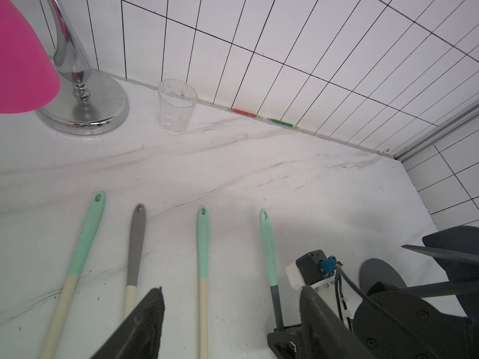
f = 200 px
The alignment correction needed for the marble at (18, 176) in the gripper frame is 11.7 in left and 1.4 in down.
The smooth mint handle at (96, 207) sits 11.6 in from the camera.
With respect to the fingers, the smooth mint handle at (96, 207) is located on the left.
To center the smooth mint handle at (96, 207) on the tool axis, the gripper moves 7.7 in left and 3.1 in down.
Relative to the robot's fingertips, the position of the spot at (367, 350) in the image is lower.
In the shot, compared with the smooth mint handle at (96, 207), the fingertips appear lower.
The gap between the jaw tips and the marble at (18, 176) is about 14.0 in.
